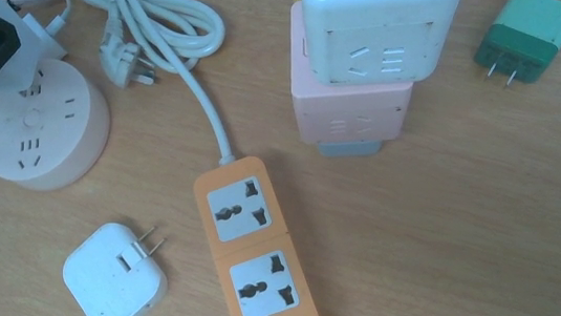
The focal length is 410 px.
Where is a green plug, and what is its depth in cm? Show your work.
Position in the image: (522, 41)
Edge pixels: (496, 19), (555, 55)
Span in the image = √((555 - 496)² + (55 - 19)²) = 69 px
Physical span ≈ 4.0 cm
Depth = focal length × physical span / span in the image = 410 × 4.0 / 69 = 23.8 cm
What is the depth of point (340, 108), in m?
0.21
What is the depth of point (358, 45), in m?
0.17
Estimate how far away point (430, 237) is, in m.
0.26
